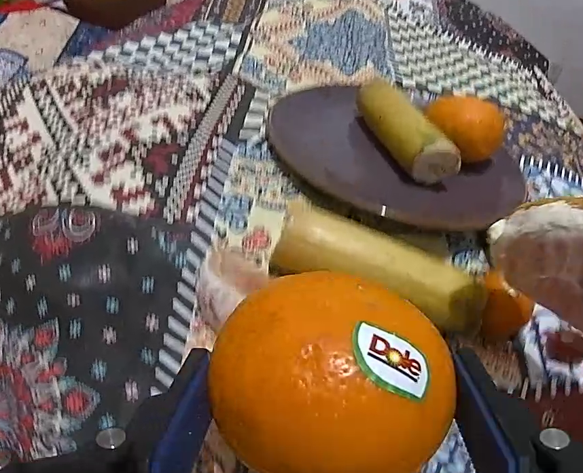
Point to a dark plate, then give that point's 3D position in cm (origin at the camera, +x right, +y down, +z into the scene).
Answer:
(334, 150), at (2.9, -5.9, 28.1)

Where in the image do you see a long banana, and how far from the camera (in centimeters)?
[375, 266], 19.3 centimeters

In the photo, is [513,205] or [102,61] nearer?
[513,205]

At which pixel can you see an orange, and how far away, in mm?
[467, 127], 276 mm

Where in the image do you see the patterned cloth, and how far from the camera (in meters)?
[62, 191], 0.215 meters

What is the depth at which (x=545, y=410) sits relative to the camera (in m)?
0.165

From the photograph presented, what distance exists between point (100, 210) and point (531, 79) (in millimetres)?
620

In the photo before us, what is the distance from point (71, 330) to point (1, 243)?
8.8 cm

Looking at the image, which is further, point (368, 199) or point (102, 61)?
point (102, 61)

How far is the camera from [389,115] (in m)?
0.286

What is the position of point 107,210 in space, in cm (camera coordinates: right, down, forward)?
(-9.9, -1.5, 20.9)

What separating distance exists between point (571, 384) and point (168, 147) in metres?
0.272

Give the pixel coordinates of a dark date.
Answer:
(569,347)

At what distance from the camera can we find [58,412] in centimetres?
13.5

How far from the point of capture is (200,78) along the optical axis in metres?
0.320

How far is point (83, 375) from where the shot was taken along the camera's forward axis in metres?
0.148

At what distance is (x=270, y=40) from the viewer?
43.4 centimetres

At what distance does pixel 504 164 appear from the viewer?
29.6 centimetres

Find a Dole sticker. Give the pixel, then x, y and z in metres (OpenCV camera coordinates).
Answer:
[394,362], at (0.022, 0.027, 0.084)

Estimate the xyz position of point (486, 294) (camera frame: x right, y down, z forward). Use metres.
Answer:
(0.095, 0.029, 0.188)

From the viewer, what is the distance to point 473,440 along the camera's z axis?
0.083 metres

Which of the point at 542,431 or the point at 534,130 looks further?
the point at 534,130

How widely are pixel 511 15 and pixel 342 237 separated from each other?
162.3 centimetres
